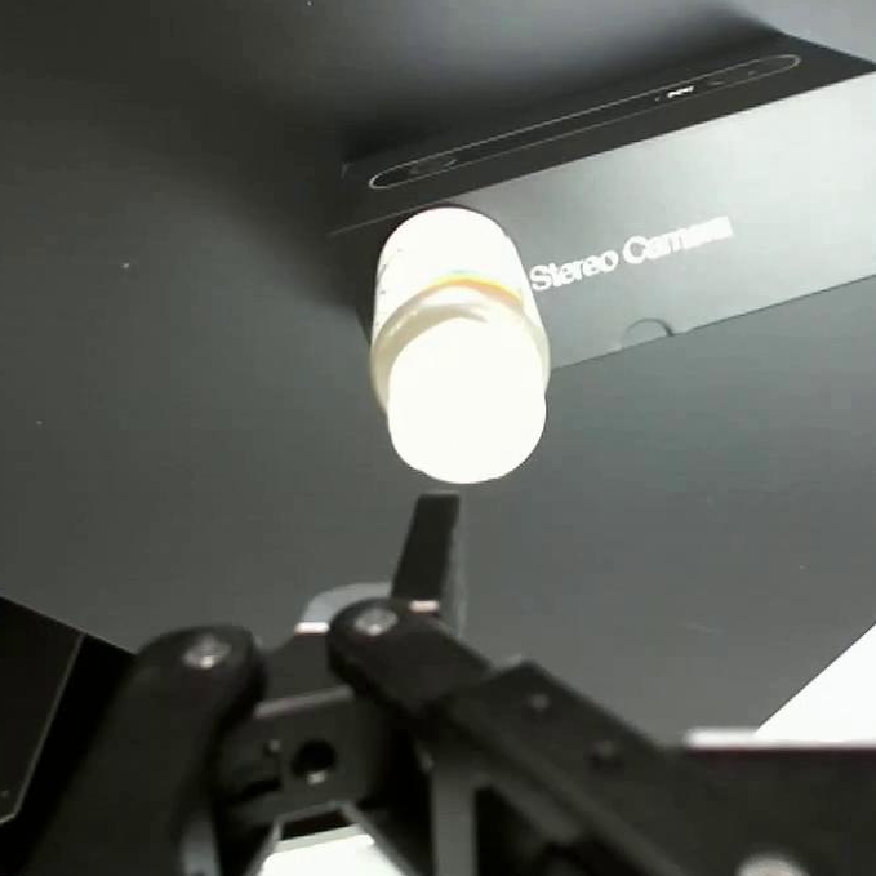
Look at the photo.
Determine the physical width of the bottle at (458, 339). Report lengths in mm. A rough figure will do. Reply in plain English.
The bottle at (458, 339): about 49 millimetres.
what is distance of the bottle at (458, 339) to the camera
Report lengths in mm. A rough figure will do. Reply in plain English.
Somewhere near 248 millimetres.
